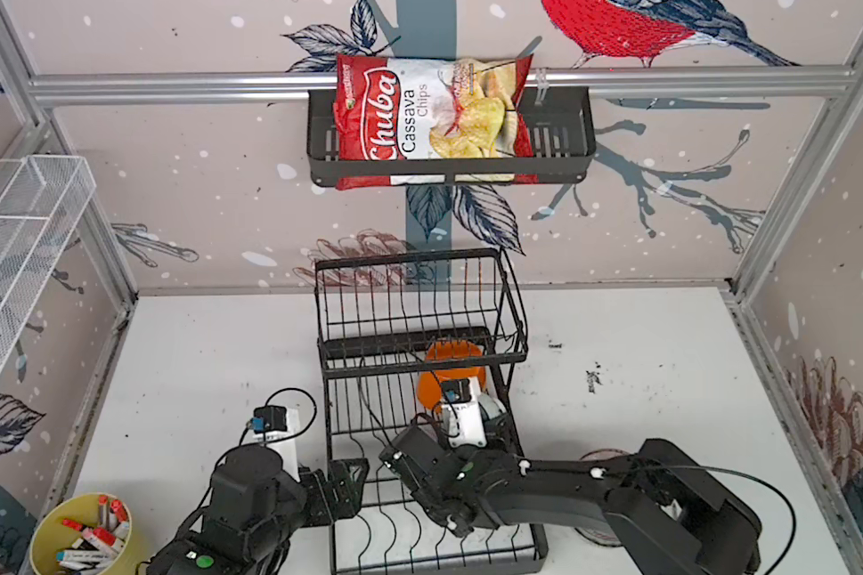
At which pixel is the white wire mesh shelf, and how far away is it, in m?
(29, 215), 0.902 m
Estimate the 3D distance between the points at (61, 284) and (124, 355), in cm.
15.9
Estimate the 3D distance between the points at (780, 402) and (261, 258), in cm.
95.5
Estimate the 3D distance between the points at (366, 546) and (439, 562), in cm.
10.1
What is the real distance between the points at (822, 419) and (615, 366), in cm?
33.4
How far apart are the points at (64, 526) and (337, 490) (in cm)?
33.6
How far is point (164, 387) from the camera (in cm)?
109.4
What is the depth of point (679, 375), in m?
1.11
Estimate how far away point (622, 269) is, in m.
1.26
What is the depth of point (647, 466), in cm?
57.1
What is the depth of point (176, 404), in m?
1.08
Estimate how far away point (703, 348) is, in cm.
115.6
